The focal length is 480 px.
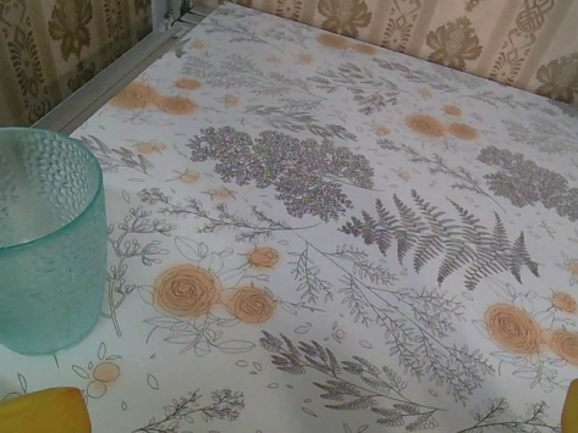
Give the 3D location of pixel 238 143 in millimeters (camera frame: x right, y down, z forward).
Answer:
(-42, -62, 408)

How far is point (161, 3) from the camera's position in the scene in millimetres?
615

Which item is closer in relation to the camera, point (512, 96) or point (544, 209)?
point (544, 209)

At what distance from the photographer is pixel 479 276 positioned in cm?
34.0

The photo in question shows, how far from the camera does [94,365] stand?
252 millimetres

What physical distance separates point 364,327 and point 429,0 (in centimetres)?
43.6

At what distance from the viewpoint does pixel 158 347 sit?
0.869 ft

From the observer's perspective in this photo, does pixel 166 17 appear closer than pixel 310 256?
No

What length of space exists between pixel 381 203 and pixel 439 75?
266 mm

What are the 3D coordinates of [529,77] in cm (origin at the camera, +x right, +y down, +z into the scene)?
(29.9, -17.3, 57.8)

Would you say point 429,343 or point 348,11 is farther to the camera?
point 348,11

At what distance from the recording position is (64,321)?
23.2cm

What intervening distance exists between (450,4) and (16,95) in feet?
1.537

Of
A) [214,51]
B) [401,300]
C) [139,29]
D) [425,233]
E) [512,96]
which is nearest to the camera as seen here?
[401,300]

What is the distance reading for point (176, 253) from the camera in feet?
1.030

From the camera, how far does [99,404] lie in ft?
0.781

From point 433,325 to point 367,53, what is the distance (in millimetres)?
385

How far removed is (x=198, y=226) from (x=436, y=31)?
41.6 cm

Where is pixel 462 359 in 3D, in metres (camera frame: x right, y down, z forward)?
(0.108, 0.089, 0.287)

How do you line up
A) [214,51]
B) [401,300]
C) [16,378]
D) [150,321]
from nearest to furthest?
1. [16,378]
2. [150,321]
3. [401,300]
4. [214,51]

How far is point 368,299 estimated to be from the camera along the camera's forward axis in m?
0.309

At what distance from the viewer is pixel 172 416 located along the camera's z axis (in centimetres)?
23.8
